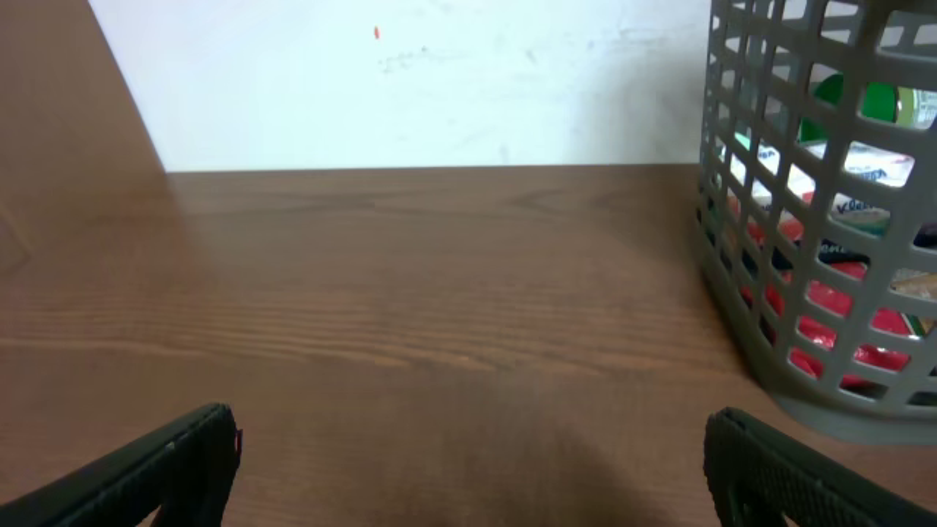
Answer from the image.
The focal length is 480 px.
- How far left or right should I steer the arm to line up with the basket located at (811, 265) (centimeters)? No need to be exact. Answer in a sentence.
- Lining my fingers up with the basket located at (811, 265) takes a sideways move of 16 cm right.
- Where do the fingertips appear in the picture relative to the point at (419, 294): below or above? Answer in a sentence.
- In the picture, the fingertips are below the point at (419, 294).
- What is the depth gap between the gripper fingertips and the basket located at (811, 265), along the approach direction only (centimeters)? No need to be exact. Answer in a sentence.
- The forward distance from the fingertips along the gripper's axis to the basket located at (811, 265) is 13 cm.
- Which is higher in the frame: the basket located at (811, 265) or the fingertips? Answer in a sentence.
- The basket located at (811, 265) is higher in the frame.
